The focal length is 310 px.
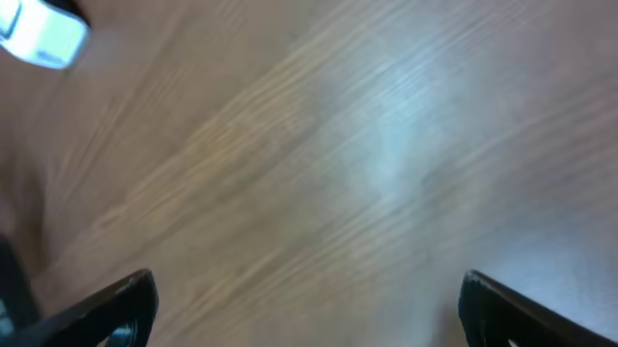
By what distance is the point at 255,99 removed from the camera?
324 mm

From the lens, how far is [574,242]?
221 millimetres

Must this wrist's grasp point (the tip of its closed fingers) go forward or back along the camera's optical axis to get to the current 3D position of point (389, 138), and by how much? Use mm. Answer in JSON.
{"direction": "forward", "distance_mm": 174}

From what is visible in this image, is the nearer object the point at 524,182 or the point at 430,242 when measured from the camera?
the point at 524,182

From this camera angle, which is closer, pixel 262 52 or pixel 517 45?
pixel 517 45

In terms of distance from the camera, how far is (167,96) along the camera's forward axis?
1.242 feet

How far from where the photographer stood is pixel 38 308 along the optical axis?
586 mm

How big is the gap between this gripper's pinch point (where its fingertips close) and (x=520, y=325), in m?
0.054

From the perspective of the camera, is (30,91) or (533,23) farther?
(30,91)

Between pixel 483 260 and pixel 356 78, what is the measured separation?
183 mm

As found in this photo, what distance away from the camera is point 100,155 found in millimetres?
452

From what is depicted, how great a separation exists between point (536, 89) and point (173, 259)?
426mm

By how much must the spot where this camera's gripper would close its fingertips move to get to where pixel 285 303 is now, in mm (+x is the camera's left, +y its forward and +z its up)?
(22, 245, -108)

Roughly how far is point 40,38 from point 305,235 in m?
0.419

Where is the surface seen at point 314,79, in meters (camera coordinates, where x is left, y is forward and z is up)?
(-0.008, 0.293, 0.087)

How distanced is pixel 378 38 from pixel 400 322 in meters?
0.254

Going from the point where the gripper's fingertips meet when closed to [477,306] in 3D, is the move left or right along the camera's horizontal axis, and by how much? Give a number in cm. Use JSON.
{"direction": "right", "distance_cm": 4.7}

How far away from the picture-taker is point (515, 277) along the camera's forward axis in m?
0.240

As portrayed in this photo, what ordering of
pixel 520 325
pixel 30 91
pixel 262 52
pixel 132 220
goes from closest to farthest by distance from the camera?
pixel 520 325, pixel 262 52, pixel 132 220, pixel 30 91

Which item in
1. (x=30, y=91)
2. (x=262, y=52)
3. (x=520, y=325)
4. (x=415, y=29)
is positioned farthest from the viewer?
(x=30, y=91)

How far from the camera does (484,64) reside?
9.12 inches

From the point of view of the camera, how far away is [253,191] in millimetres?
340

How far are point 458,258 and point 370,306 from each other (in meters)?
0.095

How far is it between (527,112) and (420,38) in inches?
3.82

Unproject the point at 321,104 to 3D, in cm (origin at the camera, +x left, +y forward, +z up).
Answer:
(-1.4, 29.4, 6.3)

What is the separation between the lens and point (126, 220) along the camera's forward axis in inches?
17.45

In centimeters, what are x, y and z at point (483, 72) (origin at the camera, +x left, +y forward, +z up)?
(-13.2, 23.3, 7.5)
